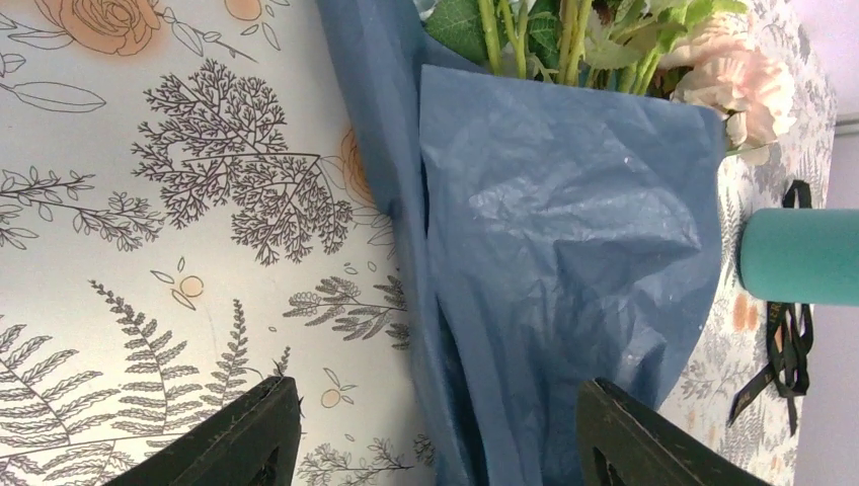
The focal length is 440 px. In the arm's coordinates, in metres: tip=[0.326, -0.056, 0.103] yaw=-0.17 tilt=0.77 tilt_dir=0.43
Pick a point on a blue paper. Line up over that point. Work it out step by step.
Blue paper: pixel (559, 194)
Spot straight below the gripper: (287, 325)
Gap right in the image ~ 0.099 m
Gap up in the image ~ 0.050 m
Image right, in the arm's axes = (cos(yaw), sin(yaw)) = (cos(-0.17), sin(-0.17)) = (0.986, -0.169)
Image up, in the arm's axes = (-sin(yaw), cos(yaw)) = (0.169, 0.986)
Move = gap right * image right + gap up * image up = 0.099 * (0.986, -0.169) + 0.050 * (0.169, 0.986) = (0.106, 0.033) m
Goal = tip + move = (0.326, -0.056) + (0.106, 0.033) = (0.432, -0.023) m
Length of the move = sqrt(0.106**2 + 0.033**2) = 0.111 m
Lined up before the move (within 0.02 m)? 0.111 >= 0.02, so no
